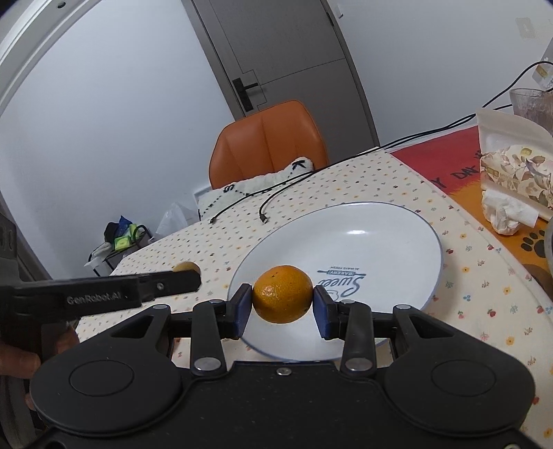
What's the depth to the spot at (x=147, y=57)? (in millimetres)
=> 1297 mm
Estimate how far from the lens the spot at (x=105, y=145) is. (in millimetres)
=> 1539 mm
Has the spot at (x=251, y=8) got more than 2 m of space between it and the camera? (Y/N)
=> N
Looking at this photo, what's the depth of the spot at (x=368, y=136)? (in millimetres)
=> 1701 mm
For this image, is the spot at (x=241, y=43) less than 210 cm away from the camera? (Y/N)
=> Y
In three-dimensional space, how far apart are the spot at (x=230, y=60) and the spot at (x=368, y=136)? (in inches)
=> 42.8 in
